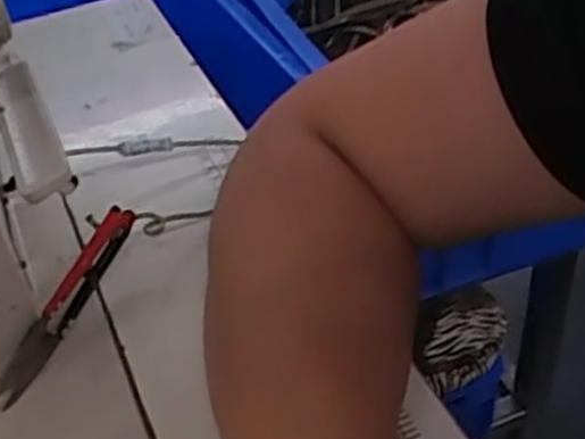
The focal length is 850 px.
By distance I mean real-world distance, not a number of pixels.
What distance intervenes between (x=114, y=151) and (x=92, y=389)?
150 millimetres

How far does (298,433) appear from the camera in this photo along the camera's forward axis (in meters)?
0.28

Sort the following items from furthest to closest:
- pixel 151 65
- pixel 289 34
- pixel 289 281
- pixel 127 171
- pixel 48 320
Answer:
pixel 289 34 → pixel 151 65 → pixel 127 171 → pixel 48 320 → pixel 289 281

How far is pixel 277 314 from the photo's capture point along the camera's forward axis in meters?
0.30

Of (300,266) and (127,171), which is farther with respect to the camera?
(127,171)

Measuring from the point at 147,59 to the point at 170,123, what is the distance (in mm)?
117

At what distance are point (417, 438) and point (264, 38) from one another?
54.2cm

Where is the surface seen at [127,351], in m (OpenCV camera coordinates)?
(-0.073, 0.059, 0.372)

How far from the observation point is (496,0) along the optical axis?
317mm

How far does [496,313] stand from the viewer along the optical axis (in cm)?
85.6

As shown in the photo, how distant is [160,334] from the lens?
38.0 cm

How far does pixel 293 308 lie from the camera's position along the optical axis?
0.30 m

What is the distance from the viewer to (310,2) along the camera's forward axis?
33.98 inches

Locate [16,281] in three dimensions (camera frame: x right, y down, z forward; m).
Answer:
(-0.116, 0.026, 0.349)

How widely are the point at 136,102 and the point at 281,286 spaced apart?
39.6 centimetres

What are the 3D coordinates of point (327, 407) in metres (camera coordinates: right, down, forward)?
(0.012, 0.062, 0.282)

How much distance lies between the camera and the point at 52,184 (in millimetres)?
359

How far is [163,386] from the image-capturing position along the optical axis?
0.36 meters

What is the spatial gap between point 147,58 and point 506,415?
67.0 centimetres

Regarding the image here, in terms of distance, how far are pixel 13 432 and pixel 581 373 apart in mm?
866

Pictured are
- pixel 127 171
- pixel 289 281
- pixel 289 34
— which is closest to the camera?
pixel 289 281

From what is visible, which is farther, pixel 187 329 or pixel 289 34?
pixel 289 34
